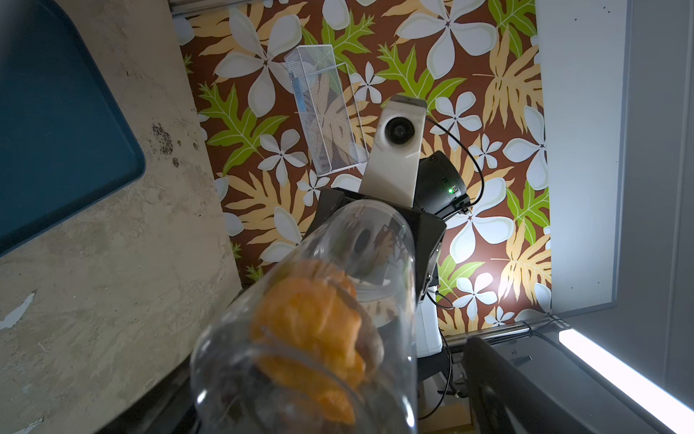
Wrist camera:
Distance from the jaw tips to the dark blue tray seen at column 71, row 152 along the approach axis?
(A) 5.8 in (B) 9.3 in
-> (B)
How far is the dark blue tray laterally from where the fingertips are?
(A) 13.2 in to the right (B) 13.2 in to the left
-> (B)
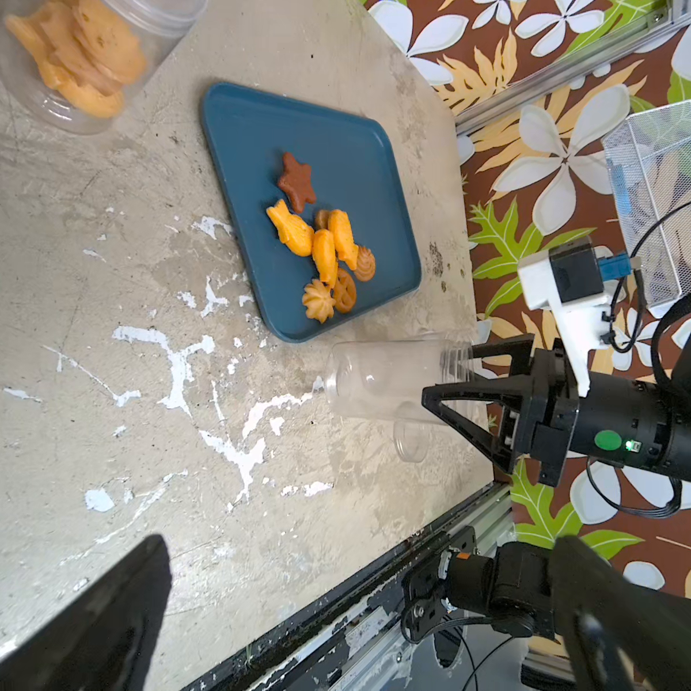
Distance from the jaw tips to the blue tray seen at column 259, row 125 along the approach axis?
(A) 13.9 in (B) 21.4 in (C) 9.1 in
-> (A)
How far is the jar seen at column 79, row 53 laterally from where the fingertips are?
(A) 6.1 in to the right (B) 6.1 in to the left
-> (B)
